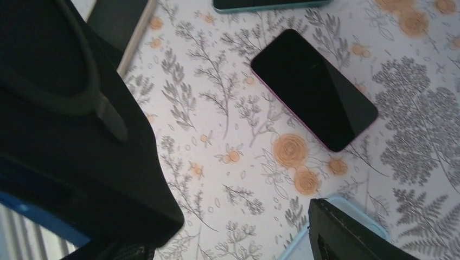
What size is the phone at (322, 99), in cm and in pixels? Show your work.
Actual size: about 14.4 cm
Endpoints: (268, 45), (357, 134)
Apparent size = sqrt((357 - 268)^2 + (134 - 45)^2) = 126 px
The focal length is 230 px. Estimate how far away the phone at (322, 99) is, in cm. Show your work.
Depth = focal length * actual size / apparent size = 230 * 14.4 / 126 = 26.3 cm
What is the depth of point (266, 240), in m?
0.27
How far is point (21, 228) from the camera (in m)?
0.30
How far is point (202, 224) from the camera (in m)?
0.28
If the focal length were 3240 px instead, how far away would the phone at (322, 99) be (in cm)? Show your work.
Depth = focal length * actual size / apparent size = 3240 * 14.4 / 126 = 370.3 cm
